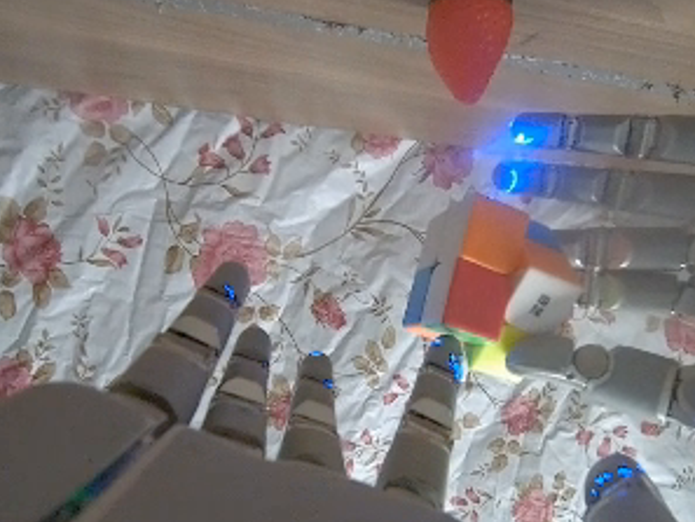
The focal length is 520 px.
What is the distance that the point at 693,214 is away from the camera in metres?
0.22

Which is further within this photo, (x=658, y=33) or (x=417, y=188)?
(x=417, y=188)

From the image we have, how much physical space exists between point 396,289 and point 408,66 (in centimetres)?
27.1

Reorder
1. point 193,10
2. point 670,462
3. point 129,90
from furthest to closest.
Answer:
point 670,462 > point 129,90 > point 193,10

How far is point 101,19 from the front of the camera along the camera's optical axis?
356 mm

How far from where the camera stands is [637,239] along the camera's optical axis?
23.3 cm

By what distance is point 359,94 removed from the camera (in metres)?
0.46

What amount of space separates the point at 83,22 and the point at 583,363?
35.1 cm

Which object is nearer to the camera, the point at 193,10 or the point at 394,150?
the point at 193,10

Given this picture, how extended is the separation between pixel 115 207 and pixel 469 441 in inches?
18.39

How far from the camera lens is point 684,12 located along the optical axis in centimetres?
27.0

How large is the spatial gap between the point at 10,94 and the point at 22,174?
0.07m

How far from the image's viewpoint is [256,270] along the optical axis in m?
0.59

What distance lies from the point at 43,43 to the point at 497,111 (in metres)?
0.35

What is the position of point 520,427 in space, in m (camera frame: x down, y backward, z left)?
(0.192, -0.621, -0.217)

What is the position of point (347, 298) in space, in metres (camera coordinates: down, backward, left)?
(0.043, -0.600, -0.002)

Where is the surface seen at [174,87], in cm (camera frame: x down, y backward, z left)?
(-13.5, -49.1, 14.9)

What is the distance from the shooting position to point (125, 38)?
0.39 m

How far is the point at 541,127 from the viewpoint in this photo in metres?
0.25

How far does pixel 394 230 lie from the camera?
0.61 meters

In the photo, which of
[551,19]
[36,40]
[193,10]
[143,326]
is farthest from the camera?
[143,326]

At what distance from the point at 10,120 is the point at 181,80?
20.0 centimetres

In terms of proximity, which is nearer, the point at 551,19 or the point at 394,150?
the point at 551,19
